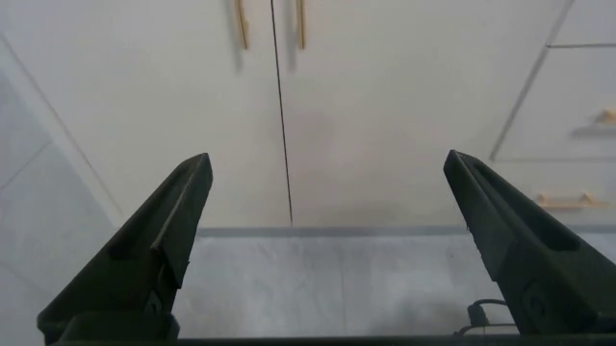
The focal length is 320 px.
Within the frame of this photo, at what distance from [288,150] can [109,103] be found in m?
0.291

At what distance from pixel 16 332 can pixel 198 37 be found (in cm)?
54.3

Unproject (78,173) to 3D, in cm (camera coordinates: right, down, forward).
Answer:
(-42.4, -0.2, 57.6)

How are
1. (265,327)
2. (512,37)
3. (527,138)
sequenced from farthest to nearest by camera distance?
(265,327), (527,138), (512,37)

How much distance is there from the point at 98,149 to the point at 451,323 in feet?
2.546

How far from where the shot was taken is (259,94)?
0.473 metres

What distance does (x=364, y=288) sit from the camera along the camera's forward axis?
70.9 cm

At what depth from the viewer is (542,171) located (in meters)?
0.587

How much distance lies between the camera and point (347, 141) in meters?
0.536

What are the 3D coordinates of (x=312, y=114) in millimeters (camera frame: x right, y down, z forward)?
(8, -95, 498)

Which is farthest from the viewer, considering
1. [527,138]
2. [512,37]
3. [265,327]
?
[265,327]

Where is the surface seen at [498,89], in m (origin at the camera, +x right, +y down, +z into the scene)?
(0.288, -0.128, 0.470)

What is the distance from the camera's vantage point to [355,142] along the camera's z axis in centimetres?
53.8

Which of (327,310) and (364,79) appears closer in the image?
(364,79)

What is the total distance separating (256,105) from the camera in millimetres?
487

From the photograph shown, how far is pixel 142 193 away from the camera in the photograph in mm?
630

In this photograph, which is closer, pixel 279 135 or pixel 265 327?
pixel 279 135

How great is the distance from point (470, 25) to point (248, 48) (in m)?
0.293

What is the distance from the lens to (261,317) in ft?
2.217

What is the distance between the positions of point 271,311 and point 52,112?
0.549 m

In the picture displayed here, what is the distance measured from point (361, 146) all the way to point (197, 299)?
502mm

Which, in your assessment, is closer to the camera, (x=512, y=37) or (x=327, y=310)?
(x=512, y=37)

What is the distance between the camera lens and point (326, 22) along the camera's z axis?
1.318 ft
